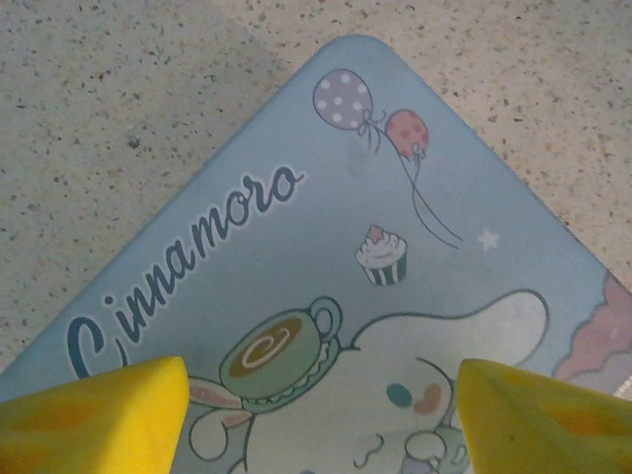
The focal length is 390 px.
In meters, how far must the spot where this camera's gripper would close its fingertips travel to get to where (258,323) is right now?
0.023

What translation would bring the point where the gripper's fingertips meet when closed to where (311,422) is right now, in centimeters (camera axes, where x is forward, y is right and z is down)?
(1.2, -0.2, 1.7)

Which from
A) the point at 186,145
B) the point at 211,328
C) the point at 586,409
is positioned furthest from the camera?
the point at 186,145

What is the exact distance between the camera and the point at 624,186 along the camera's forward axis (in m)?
0.182

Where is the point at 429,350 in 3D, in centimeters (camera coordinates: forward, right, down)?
(10.5, 3.1, 3.1)

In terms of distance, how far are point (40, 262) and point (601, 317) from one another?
221mm

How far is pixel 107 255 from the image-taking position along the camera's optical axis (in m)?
0.179

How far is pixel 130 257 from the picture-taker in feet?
0.342

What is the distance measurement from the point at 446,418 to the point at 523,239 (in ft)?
0.177

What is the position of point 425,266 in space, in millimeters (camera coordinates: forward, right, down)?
(105, 30, 8)

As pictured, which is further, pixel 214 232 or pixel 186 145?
pixel 186 145

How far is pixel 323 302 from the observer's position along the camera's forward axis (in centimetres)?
10.5

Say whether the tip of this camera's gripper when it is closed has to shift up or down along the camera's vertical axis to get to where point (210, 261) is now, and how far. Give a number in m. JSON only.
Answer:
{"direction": "up", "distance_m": 0.028}

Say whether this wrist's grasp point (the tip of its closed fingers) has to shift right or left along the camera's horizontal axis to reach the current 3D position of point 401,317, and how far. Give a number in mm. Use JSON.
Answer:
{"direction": "right", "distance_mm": 22}

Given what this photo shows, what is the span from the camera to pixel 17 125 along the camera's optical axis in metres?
0.178

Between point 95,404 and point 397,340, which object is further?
point 397,340

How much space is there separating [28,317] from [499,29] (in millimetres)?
261

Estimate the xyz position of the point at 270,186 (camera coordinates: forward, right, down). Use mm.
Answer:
(104, -12, -14)

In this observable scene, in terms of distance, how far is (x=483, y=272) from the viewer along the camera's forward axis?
0.105m

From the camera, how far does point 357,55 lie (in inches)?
4.11

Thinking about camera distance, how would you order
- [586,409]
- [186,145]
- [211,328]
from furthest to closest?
[186,145], [211,328], [586,409]

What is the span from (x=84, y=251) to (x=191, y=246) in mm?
106

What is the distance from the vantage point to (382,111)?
105mm

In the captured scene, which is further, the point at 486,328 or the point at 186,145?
the point at 186,145

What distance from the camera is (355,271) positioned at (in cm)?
10.5

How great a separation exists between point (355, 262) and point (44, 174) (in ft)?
0.525

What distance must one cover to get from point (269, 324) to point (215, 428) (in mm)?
32
